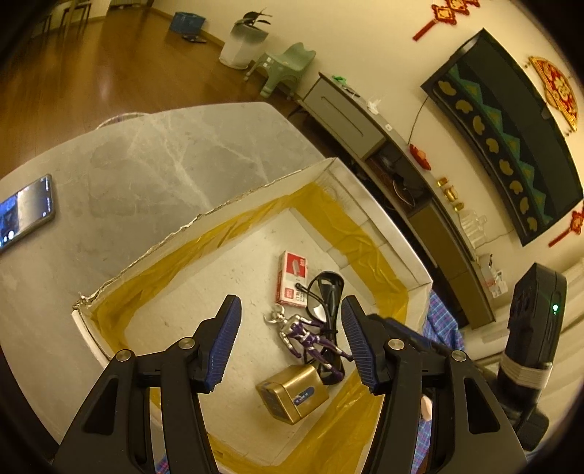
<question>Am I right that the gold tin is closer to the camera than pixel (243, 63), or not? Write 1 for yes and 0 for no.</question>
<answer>1</answer>
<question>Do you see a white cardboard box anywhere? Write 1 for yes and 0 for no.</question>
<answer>1</answer>
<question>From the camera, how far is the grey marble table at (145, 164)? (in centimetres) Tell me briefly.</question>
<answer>Approximately 25.8 centimetres.</answer>
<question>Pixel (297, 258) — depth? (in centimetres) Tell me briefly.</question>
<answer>Estimated at 29.9 centimetres.</answer>
